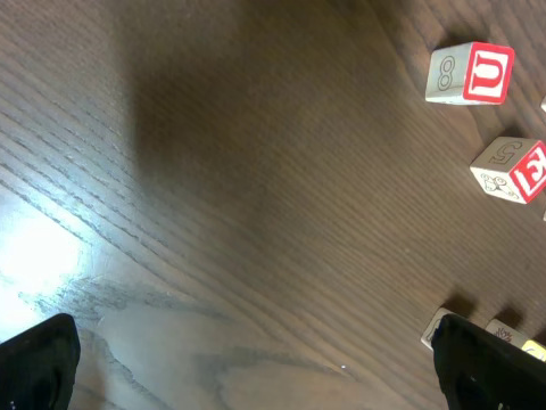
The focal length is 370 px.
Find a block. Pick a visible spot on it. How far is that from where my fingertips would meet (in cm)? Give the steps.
Where the fingertips would meet: pixel (248, 336), depth ~ 9.5 cm
Block: pixel (471, 66), depth ~ 19.9 cm
Ahead = object depth - fingertip depth = 19.9 - 9.5 = 10.4 cm
Right of the fingertips ~ 12.0 cm
Down from the fingertips ~ -10.9 cm
Distance = sqrt(ahead**2 + right**2 + down**2) = sqrt(10.4**2 + 12.0**2 + (-10.9)**2) = 19.3 cm
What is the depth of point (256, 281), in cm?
22.8
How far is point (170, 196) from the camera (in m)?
0.202
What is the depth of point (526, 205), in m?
0.273
